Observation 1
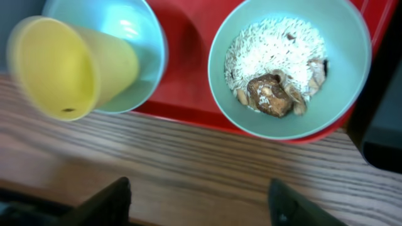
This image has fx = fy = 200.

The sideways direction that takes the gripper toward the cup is left.
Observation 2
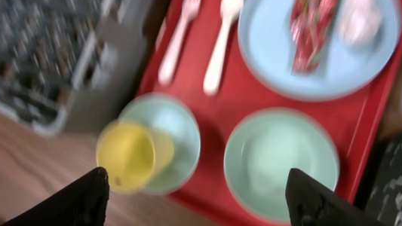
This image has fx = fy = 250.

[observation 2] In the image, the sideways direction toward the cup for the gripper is left.
